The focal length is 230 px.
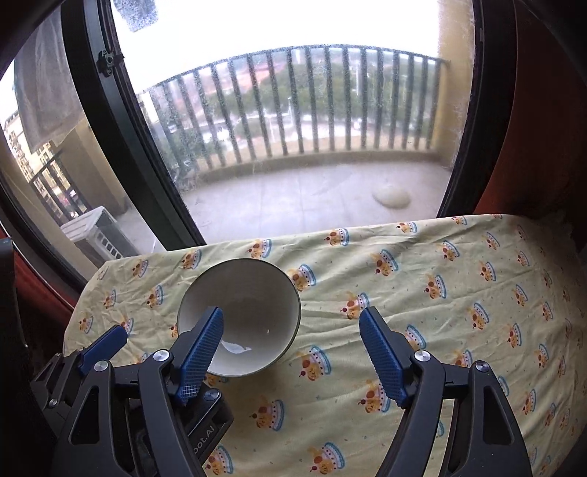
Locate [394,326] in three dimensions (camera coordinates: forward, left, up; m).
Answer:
(0.242, -0.124, -0.091)

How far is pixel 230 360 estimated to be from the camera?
20.3 cm

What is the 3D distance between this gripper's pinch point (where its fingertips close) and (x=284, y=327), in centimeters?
9.3

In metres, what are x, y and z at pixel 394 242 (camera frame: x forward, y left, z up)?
(0.314, -0.155, 0.014)

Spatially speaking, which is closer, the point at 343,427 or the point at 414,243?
the point at 343,427

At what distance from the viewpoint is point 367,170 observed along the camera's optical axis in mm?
480

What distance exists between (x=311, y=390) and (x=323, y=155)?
17.08 inches

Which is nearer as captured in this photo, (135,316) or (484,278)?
(484,278)

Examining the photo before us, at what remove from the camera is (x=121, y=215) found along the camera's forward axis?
1863 millimetres

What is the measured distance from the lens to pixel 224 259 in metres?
0.34

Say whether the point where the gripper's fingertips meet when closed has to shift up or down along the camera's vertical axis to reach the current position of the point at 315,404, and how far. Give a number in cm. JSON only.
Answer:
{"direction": "down", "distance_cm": 12.6}

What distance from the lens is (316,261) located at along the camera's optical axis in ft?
1.03

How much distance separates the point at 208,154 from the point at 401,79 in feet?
1.42

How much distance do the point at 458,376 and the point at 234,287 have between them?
0.23 m

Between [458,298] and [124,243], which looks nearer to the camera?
[458,298]

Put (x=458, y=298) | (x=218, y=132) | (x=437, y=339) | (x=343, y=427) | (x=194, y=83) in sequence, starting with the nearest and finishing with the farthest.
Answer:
(x=343, y=427) → (x=437, y=339) → (x=458, y=298) → (x=194, y=83) → (x=218, y=132)

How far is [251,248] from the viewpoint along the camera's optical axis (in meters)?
0.34

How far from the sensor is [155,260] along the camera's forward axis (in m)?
0.35

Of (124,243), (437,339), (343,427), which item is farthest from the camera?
(124,243)

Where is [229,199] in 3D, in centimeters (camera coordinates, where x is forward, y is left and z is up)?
(53.4, 15.3, 12.8)

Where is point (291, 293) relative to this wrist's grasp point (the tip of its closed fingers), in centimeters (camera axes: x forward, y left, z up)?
(8.8, 0.2, -0.4)

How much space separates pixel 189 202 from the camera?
0.53 metres

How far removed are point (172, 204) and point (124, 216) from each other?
6.490ft

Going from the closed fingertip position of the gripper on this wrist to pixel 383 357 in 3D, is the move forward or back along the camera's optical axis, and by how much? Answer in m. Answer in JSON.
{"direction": "back", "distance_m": 0.047}

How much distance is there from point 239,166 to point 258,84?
190 mm

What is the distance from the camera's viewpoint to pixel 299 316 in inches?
7.73

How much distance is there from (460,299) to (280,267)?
0.26 m
